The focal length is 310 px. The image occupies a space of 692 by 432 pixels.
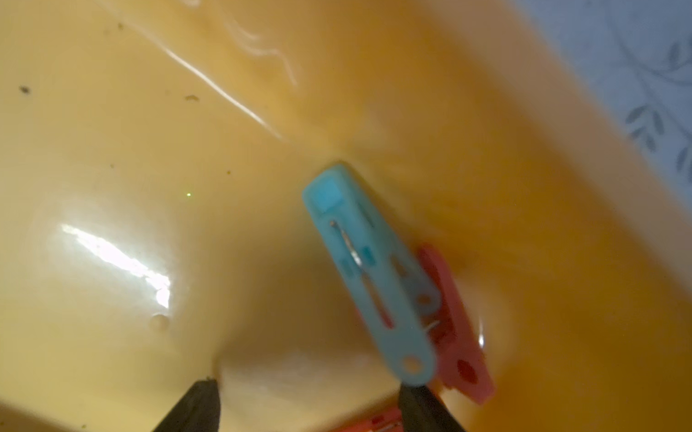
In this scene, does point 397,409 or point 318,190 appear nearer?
point 318,190

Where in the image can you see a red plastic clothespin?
[463,338]

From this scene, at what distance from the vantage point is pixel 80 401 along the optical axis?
0.286 feet

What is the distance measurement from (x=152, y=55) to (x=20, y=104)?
0.035 m

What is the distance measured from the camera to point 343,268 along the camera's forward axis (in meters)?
0.094

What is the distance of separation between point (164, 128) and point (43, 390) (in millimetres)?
87

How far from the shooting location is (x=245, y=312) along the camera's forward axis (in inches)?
3.72

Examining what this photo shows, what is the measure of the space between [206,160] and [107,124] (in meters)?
0.026

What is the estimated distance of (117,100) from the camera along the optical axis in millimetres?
73

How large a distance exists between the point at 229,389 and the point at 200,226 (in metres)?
0.054

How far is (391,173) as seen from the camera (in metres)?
0.100

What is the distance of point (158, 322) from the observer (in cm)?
8.8

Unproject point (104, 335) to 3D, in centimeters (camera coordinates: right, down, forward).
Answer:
(-7.4, 3.4, 8.5)

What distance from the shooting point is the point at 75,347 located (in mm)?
83

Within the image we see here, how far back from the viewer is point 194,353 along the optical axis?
93 millimetres

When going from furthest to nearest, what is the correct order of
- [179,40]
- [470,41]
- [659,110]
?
[659,110] > [470,41] > [179,40]

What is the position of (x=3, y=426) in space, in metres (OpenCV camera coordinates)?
(-0.109, 0.063, 0.082)

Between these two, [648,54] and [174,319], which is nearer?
[174,319]
